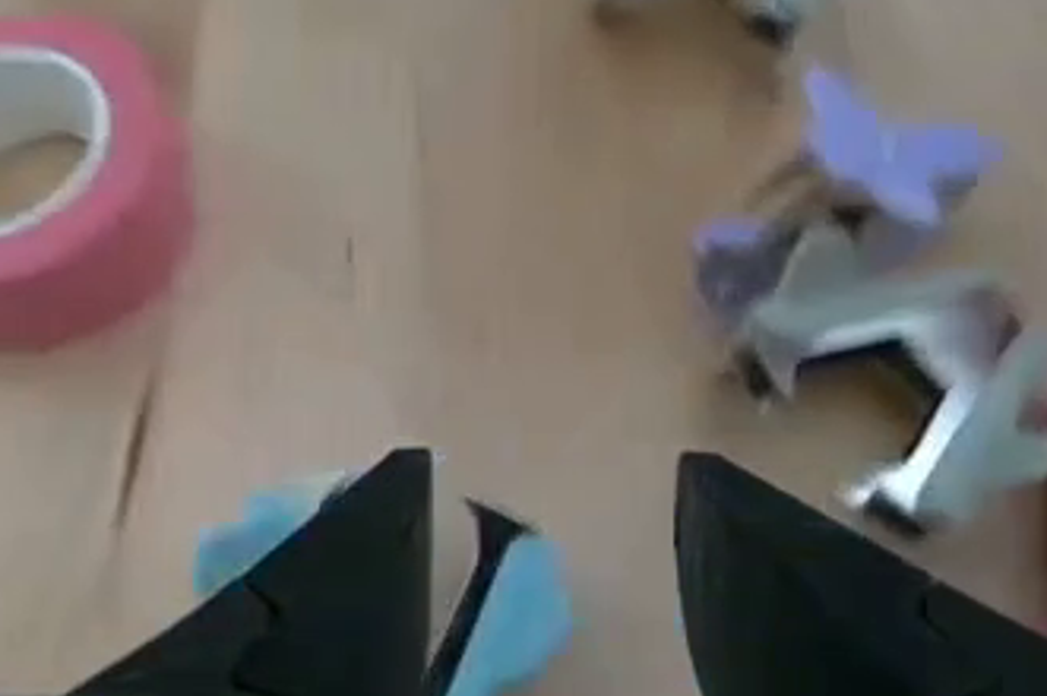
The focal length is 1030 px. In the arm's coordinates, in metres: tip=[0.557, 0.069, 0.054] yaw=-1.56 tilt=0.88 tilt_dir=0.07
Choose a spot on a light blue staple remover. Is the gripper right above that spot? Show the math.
Light blue staple remover: at (501, 618)
Where the gripper would land: (559, 613)
Offset right in the image ≈ -0.009 m
Offset up in the image ≈ -0.002 m
Image right, in the arm's axes = (cos(yaw), sin(yaw)) = (cos(-1.56), sin(-1.56)) = (0.011, -1.000)
Image up, in the arm's axes = (-sin(yaw), cos(yaw)) = (1.000, 0.011)
Move = offset right × image right + offset up × image up = -0.009 × (0.011, -1.000) + (-0.002) × (1.000, 0.011) = (-0.002, 0.009) m
New position = tip + move = (0.557, 0.069) + (-0.002, 0.009) = (0.555, 0.078) m
Length of the move = √((-0.002)² + 0.009²) = 0.009 m
Lined up (within 0.02 m)? 0.009 < 0.02, so yes
